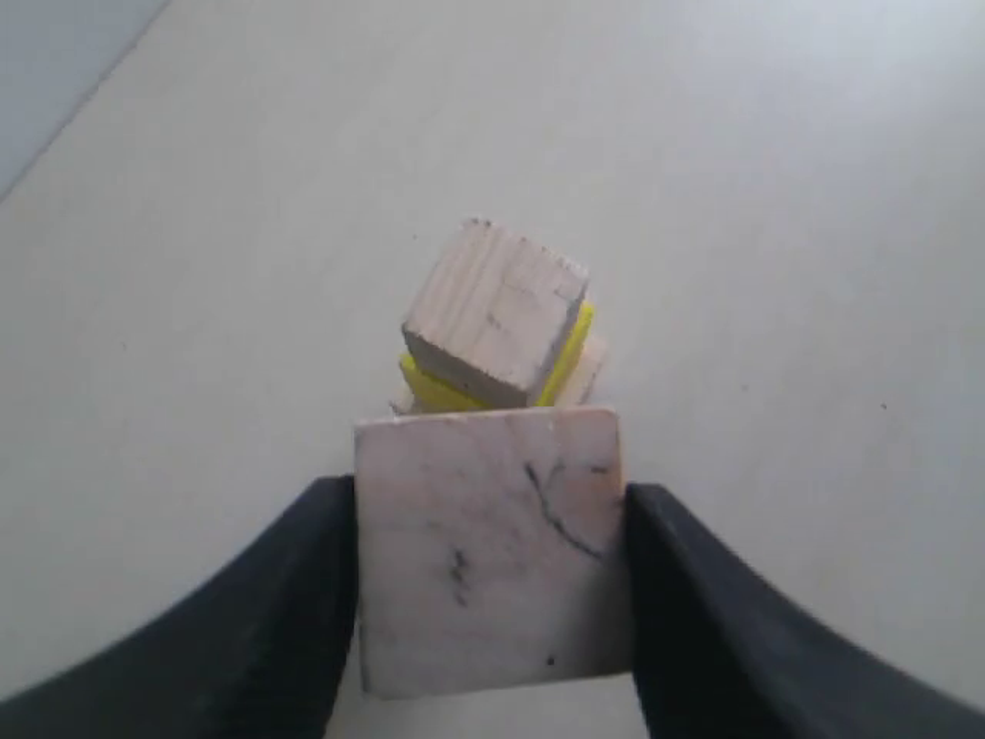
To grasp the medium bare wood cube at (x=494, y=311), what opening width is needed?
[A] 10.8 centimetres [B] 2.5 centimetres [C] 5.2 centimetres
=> [C]
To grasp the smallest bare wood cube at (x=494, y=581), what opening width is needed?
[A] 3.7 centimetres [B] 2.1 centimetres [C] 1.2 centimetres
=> [A]
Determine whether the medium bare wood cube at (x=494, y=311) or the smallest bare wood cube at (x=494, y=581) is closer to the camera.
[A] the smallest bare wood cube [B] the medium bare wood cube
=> [A]
